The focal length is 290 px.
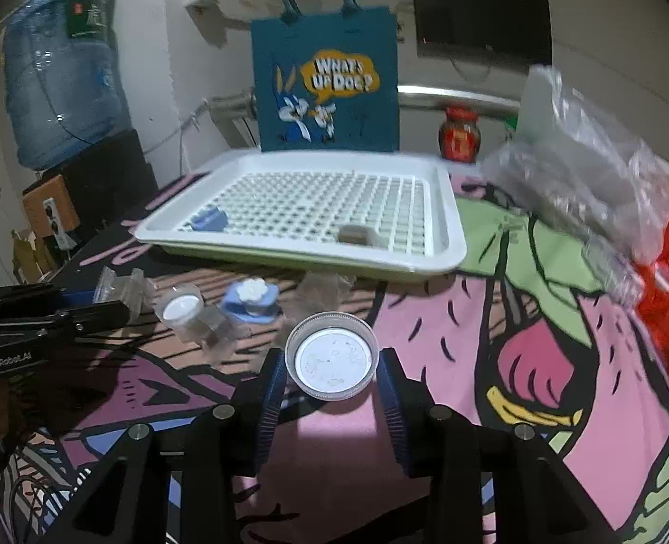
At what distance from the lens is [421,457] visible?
2.43 inches

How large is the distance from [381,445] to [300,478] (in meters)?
0.04

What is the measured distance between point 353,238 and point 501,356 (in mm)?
138

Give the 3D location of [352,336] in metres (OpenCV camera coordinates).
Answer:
(0.009, 0.031, 0.137)

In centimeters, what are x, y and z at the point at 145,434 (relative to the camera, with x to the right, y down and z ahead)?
(-5.2, 4.4, 5.8)

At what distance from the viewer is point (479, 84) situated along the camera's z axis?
119.5 cm

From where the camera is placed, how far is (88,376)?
15.4 cm

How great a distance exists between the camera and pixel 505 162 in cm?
34.1

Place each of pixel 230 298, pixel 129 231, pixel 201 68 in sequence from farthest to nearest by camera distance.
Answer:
pixel 201 68 → pixel 129 231 → pixel 230 298

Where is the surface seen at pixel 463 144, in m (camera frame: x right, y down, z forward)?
(0.239, -0.238, 0.466)

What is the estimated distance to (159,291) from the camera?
0.23 metres

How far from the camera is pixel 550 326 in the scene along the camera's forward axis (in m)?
0.17

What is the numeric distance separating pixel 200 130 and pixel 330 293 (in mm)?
590

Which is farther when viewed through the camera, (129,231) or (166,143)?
(166,143)

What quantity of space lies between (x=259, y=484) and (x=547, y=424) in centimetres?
16.2

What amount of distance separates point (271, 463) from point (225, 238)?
0.552 feet

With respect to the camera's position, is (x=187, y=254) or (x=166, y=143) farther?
(x=166, y=143)

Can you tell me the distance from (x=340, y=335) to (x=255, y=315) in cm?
8.3

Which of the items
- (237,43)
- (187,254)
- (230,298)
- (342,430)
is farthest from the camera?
(237,43)

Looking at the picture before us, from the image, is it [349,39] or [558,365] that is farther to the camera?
[349,39]

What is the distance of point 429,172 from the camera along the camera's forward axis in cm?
36.6

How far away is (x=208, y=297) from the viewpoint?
225mm

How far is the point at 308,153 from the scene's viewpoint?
0.41 metres
